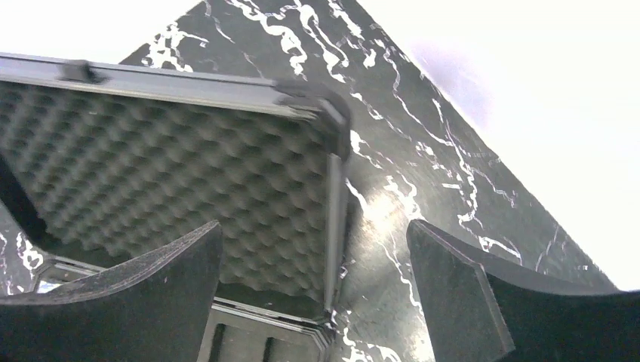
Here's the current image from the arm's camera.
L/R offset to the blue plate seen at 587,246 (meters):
Not in this picture.
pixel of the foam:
166,173
